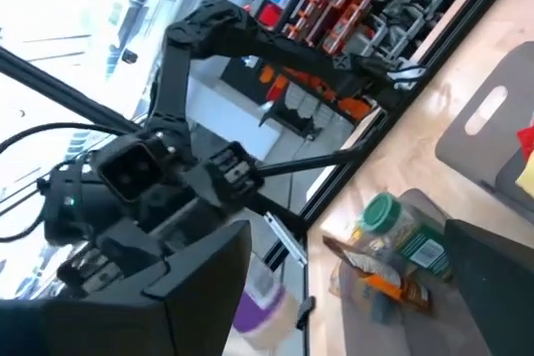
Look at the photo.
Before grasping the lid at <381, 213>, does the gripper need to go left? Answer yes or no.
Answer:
No.
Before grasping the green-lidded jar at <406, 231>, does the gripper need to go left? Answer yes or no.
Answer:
No.
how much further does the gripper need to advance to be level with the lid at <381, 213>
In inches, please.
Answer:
7.2 in.
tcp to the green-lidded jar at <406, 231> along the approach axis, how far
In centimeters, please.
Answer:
17.5 cm.
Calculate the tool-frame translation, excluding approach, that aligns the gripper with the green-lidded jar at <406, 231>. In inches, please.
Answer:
Right: 3.0 in, then down: 4.0 in.
